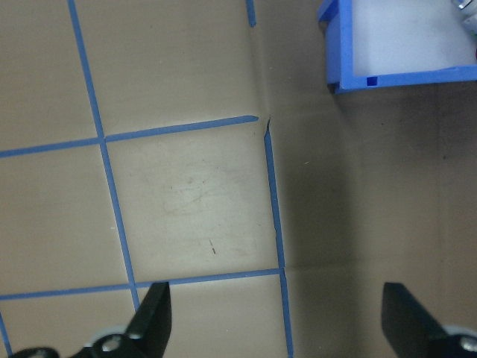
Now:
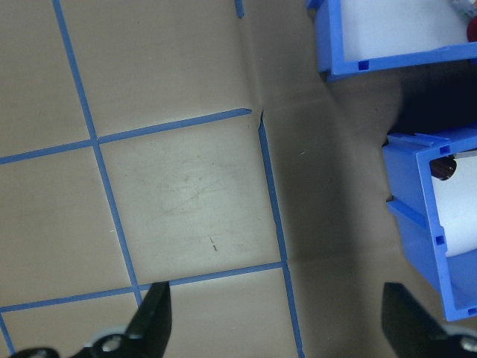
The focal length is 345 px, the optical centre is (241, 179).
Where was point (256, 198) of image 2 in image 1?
[258, 205]
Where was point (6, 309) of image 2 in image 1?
[3, 298]
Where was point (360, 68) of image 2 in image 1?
[368, 83]
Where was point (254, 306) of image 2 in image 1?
[249, 310]
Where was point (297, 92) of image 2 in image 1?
[305, 103]
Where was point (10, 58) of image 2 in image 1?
[23, 52]
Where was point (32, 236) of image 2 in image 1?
[34, 229]
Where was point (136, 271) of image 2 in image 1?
[135, 269]
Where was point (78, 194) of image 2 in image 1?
[82, 190]
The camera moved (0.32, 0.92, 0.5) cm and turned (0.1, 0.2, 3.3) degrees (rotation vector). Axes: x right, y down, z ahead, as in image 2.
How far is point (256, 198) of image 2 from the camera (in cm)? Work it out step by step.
Same point in image 1: (258, 205)
Lens distortion: small
Corrected for the turn = (258, 205) rotated by (-0.1, -0.2, -3.3) degrees = (258, 205)
Disparity in y = 205 − 198 = 7 px, too small to triangulate
Depth ≈ 51.3 cm
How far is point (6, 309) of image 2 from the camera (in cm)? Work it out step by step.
Same point in image 1: (3, 298)
Lens distortion: small
Corrected for the turn = (3, 298) rotated by (-0.1, -0.2, -3.3) degrees = (8, 313)
Disparity in y = 313 − 309 = 4 px, too small to triangulate
Depth ≈ 56.7 cm
